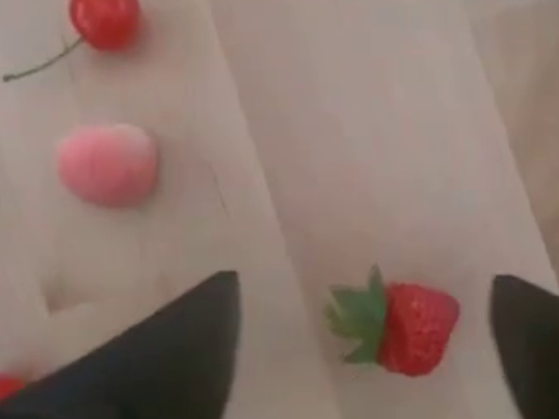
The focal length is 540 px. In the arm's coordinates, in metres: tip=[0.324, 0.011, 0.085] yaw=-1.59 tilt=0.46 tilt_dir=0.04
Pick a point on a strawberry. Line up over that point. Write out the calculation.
Strawberry: at (400, 325)
Spot straight below the gripper: (357, 299)
Gap right in the picture ≈ 0.014 m
Gap up in the picture ≈ -0.009 m
Picture right, in the arm's axes = (cos(yaw), sin(yaw)) = (cos(-1.59), sin(-1.59)) = (-0.019, -1.000)
Picture up, in the arm's axes = (-sin(yaw), cos(yaw)) = (1.000, -0.019)
Move = gap right × picture right + gap up × picture up = 0.014 × (-0.019, -1.000) + (-0.009) × (1.000, -0.019) = (-0.009, -0.014) m
Goal = tip + move = (0.324, 0.011) + (-0.009, -0.014) = (0.315, -0.003) m
Length of the move = √((-0.009)² + (-0.014)²) = 0.017 m
Lined up already (within 0.02 m)? 0.017 < 0.02, so yes
